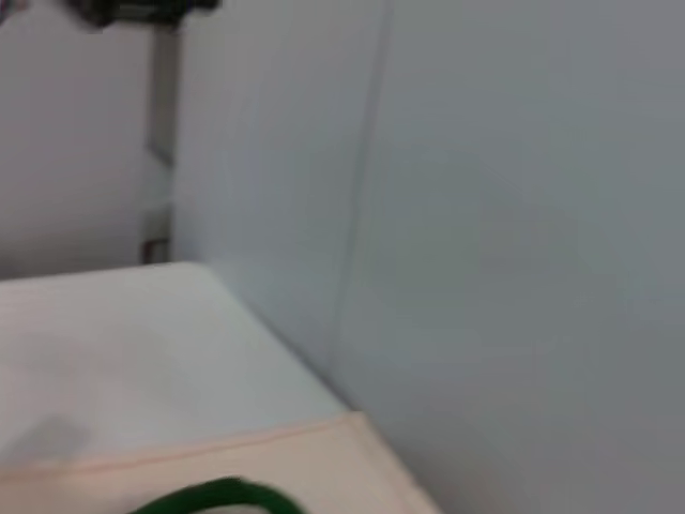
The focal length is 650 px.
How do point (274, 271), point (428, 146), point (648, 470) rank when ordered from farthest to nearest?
point (274, 271) → point (428, 146) → point (648, 470)

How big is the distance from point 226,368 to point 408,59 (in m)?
0.339

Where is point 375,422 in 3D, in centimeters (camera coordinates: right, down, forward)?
(2.3, 14.6, 57.7)

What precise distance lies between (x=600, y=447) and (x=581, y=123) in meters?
0.195

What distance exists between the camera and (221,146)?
77.0 cm

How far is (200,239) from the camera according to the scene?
2.726ft

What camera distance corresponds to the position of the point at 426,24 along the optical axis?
1.580 ft

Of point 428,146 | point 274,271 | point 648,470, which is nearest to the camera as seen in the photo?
point 648,470

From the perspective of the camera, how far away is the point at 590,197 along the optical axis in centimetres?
38.7

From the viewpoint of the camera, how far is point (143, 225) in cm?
92.0

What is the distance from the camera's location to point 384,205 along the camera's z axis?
53.8 cm

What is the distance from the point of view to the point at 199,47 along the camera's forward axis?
78.5cm

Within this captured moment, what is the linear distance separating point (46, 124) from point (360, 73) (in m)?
0.457

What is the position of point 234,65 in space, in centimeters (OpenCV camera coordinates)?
(-12.7, -21.3, 72.2)

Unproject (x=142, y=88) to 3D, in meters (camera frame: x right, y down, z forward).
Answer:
(-0.273, -0.225, 0.863)

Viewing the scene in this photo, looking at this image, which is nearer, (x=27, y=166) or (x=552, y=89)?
(x=552, y=89)

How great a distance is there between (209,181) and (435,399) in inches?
16.89

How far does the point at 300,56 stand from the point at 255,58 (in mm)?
87

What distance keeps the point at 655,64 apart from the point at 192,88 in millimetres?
598

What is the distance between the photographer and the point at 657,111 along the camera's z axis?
0.352 m

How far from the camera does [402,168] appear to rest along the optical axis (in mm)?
516

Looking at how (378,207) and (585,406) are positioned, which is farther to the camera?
(378,207)
